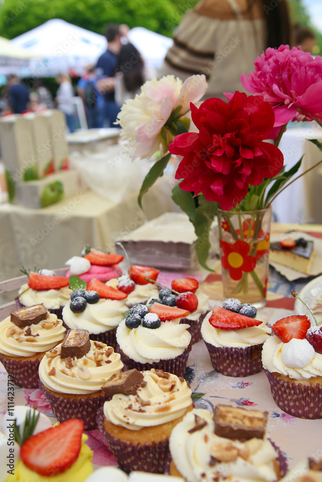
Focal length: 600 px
Question: What's the depth to the cupcake at (x=143, y=417)? Measure in cm.
Answer: 49.4

Question: which is larger the cupcake at (x=143, y=417) or the chocolate bar piece at (x=239, y=422)
Answer: cupcake

Question: Jaw opening for the cupcake at (x=143, y=417)? Measure in cm.
Answer: 6.1

Question: Check the length of the purple cupcake liner at (x=136, y=452). Measure in cm.
Answer: 6.5

